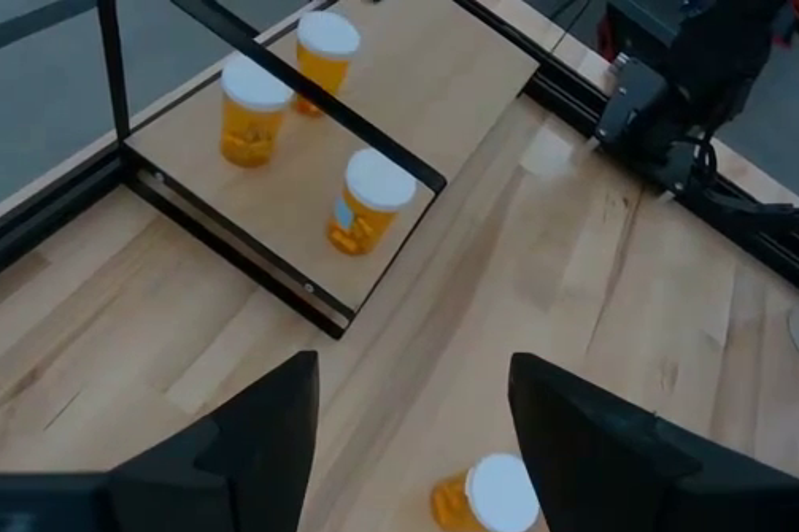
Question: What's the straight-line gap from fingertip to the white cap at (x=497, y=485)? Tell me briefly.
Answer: That's about 0.220 m.

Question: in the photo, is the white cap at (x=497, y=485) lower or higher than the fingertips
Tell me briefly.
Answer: In the photo, the white cap at (x=497, y=485) appears lower than the fingertips.

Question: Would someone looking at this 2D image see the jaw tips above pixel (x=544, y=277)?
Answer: No.

